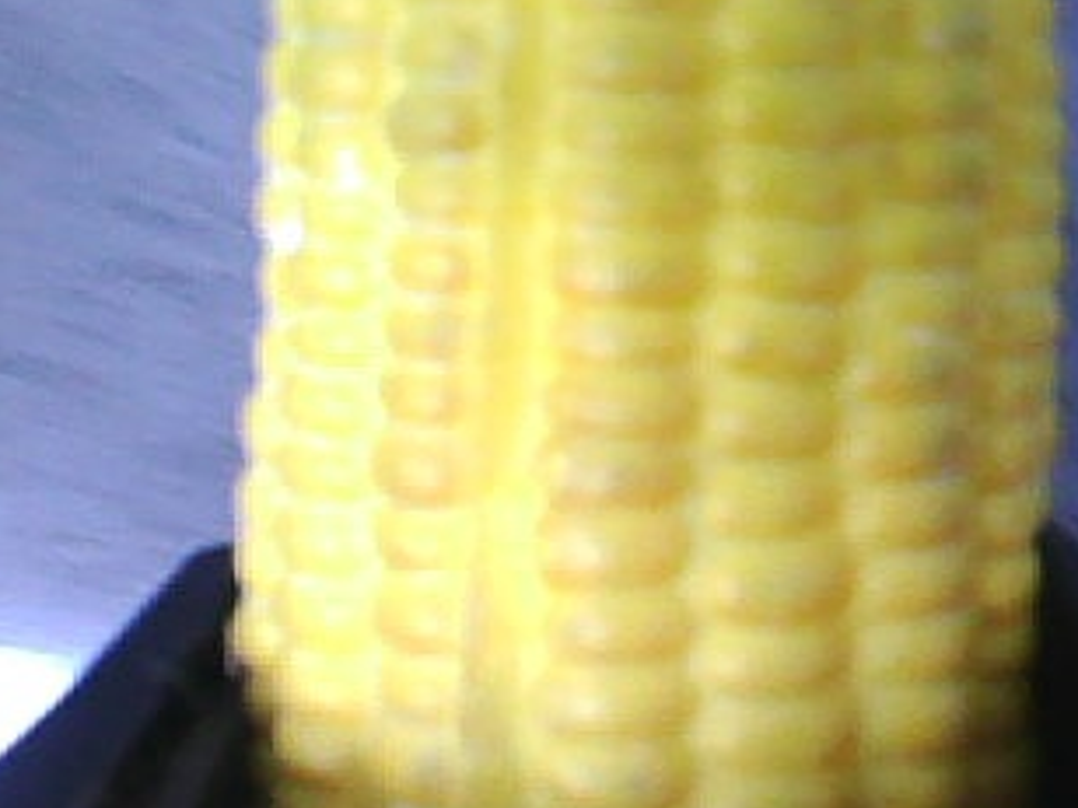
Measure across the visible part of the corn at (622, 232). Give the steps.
Physical span ≈ 4.2 cm
Edge pixels: (261, 219), (1055, 248)
Apparent span = √((1055 − 261)² + (248 − 219)²) = 795 px
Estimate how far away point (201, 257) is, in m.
0.246
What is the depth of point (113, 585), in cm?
24.2
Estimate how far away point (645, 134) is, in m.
0.080
